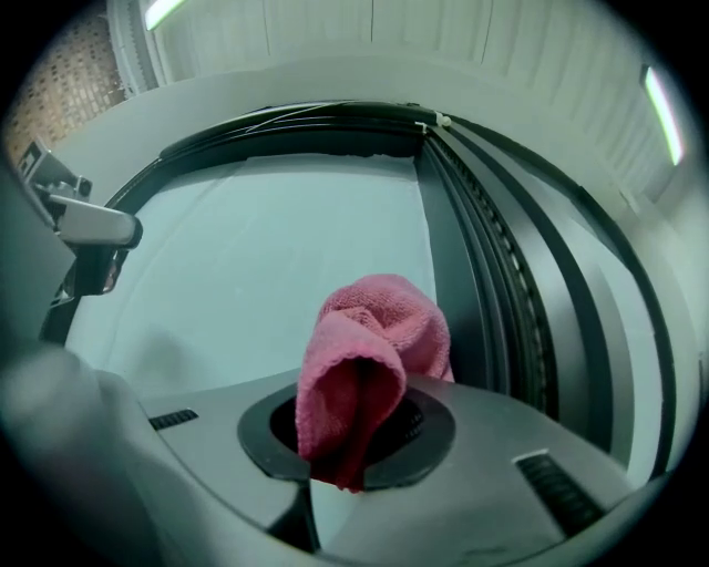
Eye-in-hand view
i need the depth for the spot at (221, 300)
I need it in centimeters. Format: JSON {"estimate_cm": 14.1}
Which lies at a shorter distance from the camera: the spot at (298, 239) or the spot at (211, 315)? Format: JSON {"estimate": "spot at (211, 315)"}
Out of the spot at (413, 140) and the spot at (255, 348), which one is the farther away? Format: JSON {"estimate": "spot at (413, 140)"}
Say how far the spot at (301, 290) is from the spot at (255, 348). I need it in centimeters. Format: JSON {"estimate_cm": 6.3}
is the spot at (301, 290) further away than 8 cm from cam
Format: JSON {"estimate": true}
I want to know how far the spot at (338, 245) is from the camera. I need it in centimeters. Format: JSON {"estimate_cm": 17.8}
Tell me the distance between the spot at (211, 315) and the spot at (298, 239). I need it in centimeters. Format: JSON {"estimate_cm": 12.1}
Report the point-to-point distance between the spot at (221, 300) and the spot at (338, 245). I need it in centimeters. Format: JSON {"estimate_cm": 13.4}
